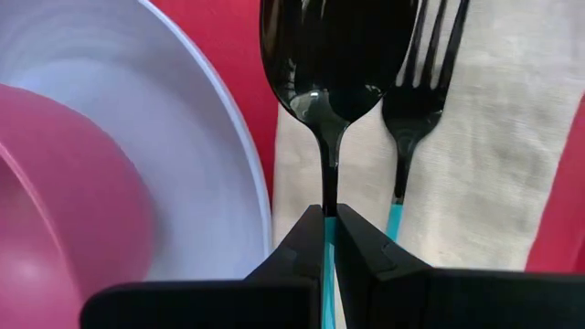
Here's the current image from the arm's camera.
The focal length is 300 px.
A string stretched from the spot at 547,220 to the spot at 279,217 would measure 4.7 inches.
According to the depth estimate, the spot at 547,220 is 4.9 inches from the camera.
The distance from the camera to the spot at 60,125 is 4.7 inches.
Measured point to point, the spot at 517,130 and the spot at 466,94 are 1.0 inches apart.
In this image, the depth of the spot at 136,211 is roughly 5.4 inches.
